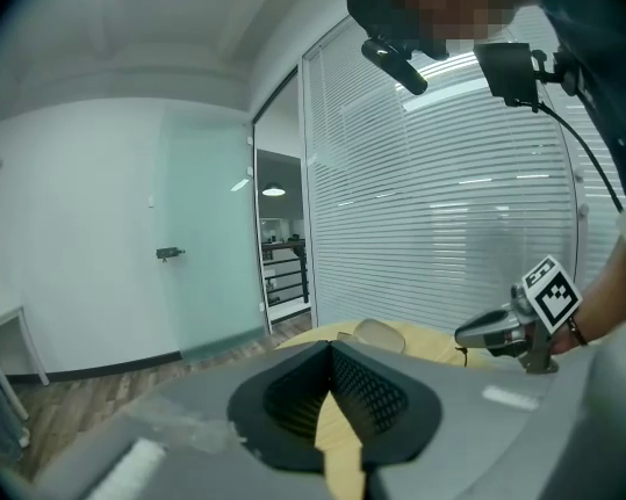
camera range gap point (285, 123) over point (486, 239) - 157 centimeters
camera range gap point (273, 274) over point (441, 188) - 167 centimeters
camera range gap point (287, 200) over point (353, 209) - 152 centimeters
